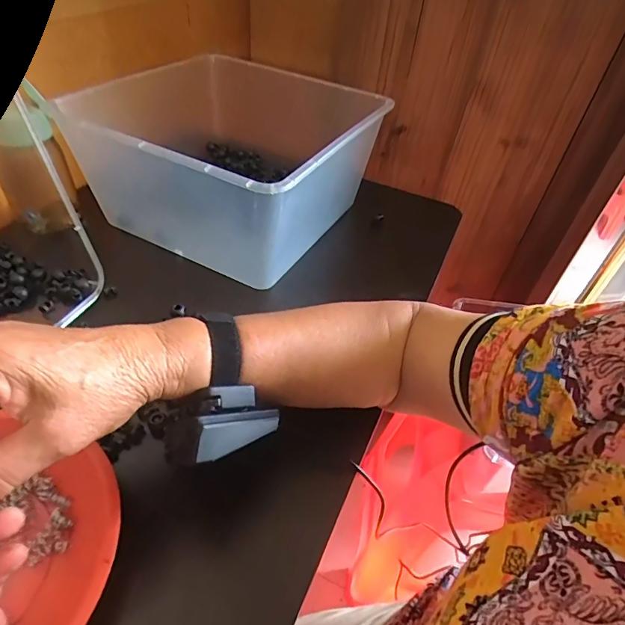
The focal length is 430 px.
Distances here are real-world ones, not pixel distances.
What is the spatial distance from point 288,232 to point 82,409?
288mm

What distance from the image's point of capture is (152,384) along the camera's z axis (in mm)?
244

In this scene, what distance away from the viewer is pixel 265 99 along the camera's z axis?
66.2 cm

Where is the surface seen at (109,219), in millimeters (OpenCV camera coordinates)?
(-250, -115, 530)

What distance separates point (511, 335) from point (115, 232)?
0.466 metres

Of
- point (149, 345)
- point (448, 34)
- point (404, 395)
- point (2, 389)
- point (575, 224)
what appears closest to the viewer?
point (2, 389)

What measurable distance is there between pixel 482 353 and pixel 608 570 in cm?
11.8

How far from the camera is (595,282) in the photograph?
705mm

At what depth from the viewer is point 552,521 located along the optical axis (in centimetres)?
20.6

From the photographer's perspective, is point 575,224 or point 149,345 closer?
point 149,345

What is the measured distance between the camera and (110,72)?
1.950ft

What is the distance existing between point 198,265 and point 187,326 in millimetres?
244

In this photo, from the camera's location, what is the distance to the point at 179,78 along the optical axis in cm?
58.6

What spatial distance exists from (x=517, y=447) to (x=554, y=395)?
0.047 meters

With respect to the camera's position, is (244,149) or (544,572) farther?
(244,149)

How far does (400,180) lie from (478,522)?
1.870 feet

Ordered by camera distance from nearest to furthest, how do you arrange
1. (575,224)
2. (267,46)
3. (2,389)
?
(2,389) < (575,224) < (267,46)

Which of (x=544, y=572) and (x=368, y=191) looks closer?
(x=544, y=572)

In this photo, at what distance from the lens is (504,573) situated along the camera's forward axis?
0.723 feet

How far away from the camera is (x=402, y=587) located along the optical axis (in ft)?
2.651

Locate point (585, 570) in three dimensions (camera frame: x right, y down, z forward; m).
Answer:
(0.119, 0.112, 0.187)

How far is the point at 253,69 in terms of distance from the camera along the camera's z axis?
61.4cm

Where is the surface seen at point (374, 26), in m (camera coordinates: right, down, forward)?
(0.085, -0.393, 0.591)
